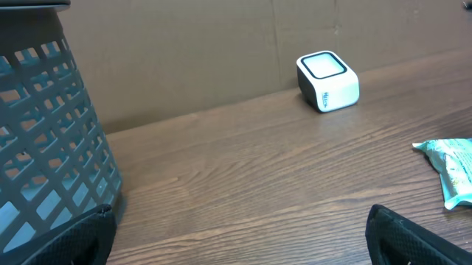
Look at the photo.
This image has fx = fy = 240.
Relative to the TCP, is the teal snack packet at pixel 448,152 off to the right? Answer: Yes.
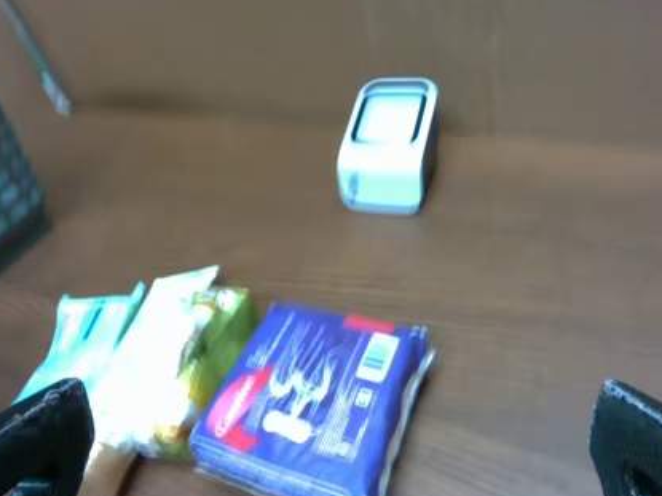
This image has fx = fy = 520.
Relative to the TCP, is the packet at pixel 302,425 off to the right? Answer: No.
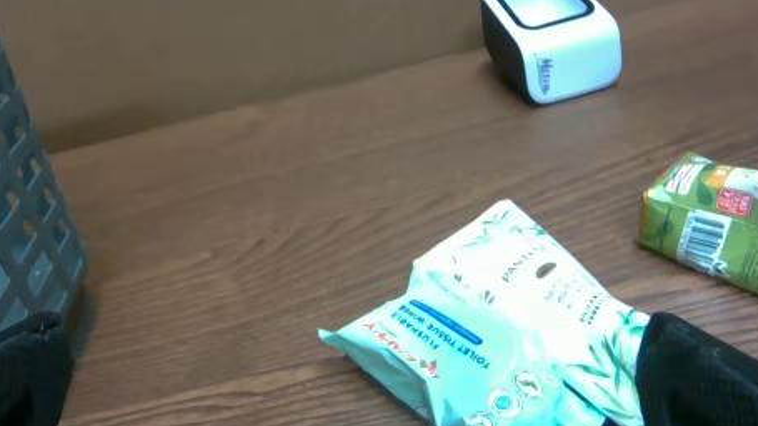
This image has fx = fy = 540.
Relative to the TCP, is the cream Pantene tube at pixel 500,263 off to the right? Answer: Yes.
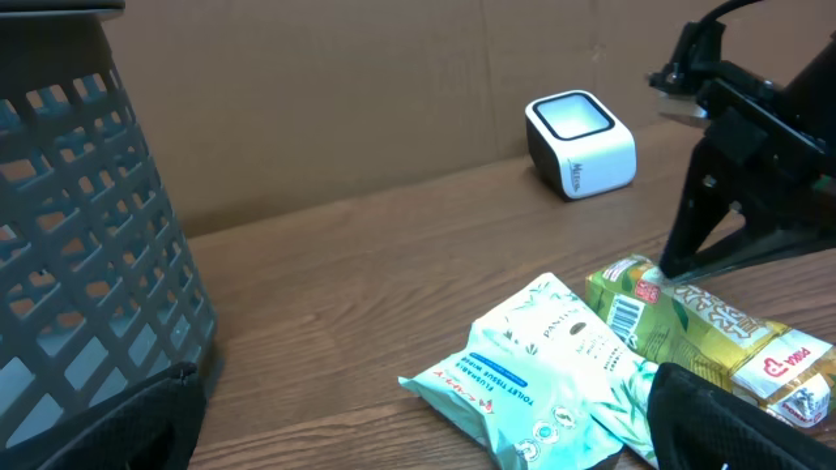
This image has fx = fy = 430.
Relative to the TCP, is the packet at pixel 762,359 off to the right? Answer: Yes.
